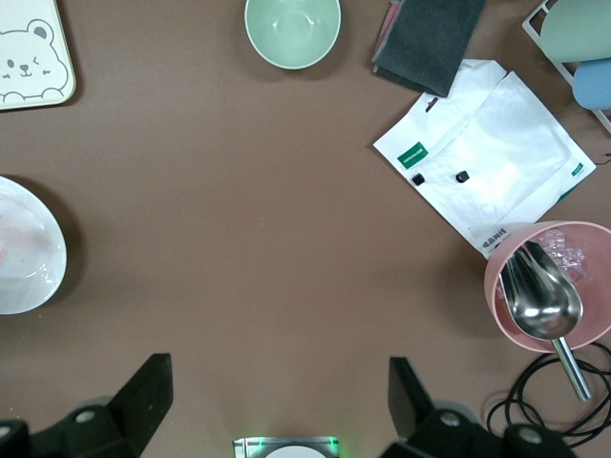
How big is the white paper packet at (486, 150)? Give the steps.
Physical size ≈ 20.9 cm
Edge pixels: (430, 203), (540, 102)
Size in pixels = √((540 − 430)² + (203 − 102)²) = 149 px
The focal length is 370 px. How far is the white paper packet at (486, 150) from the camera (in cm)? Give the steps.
Depth = focal length × physical size / size in pixels = 370 × 20.9 / 149 = 51.9 cm
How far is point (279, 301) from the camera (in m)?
0.615
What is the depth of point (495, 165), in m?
0.549
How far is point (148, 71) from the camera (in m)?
0.522
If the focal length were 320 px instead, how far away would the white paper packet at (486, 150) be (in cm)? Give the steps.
Depth = focal length × physical size / size in pixels = 320 × 20.9 / 149 = 44.9 cm
